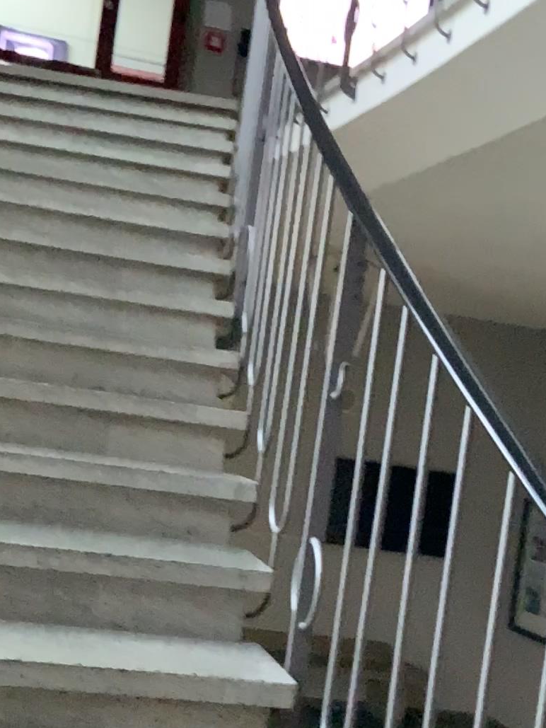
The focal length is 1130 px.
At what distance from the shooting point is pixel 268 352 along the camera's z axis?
2923mm

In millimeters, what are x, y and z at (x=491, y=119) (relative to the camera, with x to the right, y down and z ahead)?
(792, -884, 4212)

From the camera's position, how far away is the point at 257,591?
7.79ft

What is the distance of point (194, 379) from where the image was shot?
3159 millimetres

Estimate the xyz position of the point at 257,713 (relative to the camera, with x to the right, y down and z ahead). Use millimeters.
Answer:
(-28, 645, 2053)

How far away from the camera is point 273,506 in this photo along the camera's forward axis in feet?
8.49

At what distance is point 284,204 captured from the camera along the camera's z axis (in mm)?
3251

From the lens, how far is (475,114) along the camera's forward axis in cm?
425

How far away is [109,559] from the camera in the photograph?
238cm

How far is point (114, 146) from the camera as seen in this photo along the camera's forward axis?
190 inches

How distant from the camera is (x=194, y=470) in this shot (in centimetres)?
279

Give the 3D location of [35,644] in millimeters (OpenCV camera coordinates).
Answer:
(-435, 513, 2037)
